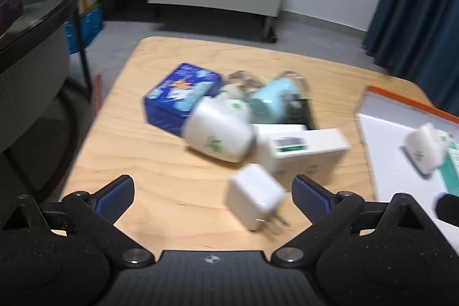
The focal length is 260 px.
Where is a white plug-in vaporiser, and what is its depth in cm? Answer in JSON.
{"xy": [219, 136], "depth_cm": 21.9}
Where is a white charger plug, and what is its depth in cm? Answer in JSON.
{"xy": [256, 196], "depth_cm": 18.0}
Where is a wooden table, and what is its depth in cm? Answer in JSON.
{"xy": [159, 170], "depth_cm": 23.1}
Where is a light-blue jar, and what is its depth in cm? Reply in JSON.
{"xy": [271, 98], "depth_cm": 26.4}
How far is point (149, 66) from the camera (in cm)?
36.2
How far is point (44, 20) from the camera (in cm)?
34.0
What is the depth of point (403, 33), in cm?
114.6
